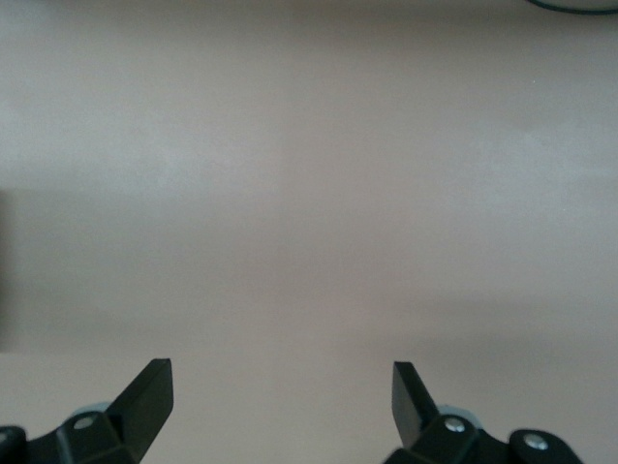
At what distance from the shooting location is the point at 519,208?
0.534 metres

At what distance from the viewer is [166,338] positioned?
0.567 metres

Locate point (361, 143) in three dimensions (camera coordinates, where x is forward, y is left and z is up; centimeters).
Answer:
(54.7, -7.7, 12.9)

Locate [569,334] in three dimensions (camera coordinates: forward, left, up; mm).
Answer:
(550, -388, -153)

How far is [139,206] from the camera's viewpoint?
55.9cm

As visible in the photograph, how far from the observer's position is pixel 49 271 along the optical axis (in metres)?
0.567

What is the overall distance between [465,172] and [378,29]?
244mm

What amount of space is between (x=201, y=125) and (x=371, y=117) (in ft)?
0.819

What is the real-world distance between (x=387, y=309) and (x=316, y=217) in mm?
175

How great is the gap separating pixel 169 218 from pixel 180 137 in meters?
0.122

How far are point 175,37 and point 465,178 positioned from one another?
0.471 m

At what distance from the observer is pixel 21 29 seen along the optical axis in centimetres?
55.6

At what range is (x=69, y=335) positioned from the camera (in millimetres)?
570

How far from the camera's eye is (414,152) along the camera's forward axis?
0.544 m

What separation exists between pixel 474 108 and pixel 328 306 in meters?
0.358

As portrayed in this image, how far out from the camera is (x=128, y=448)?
102 millimetres

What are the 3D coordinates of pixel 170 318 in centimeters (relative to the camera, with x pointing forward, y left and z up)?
(56.6, 20.9, -13.0)

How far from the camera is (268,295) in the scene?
56.5 centimetres
